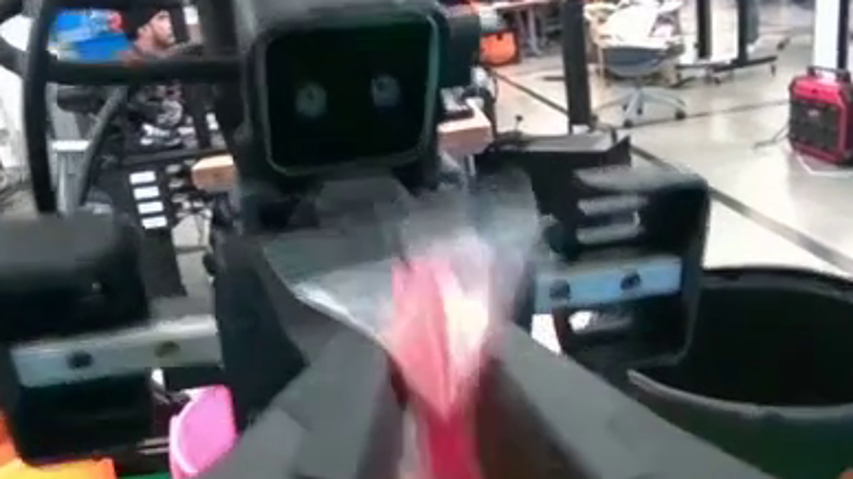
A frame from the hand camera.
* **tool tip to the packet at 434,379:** 15 millimetres
